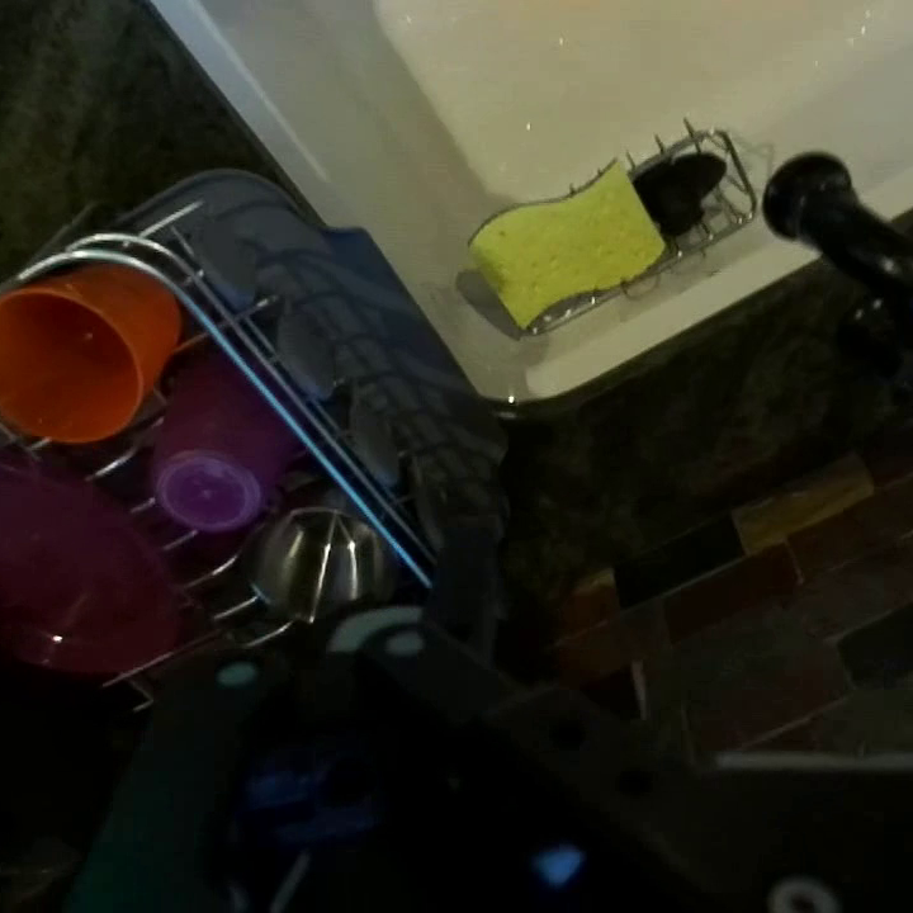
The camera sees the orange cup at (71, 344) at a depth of 49 cm.
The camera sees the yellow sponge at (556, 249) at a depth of 62 cm.
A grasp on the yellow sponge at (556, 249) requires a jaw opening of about 7 cm.
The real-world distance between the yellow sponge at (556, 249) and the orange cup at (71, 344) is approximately 30 cm.
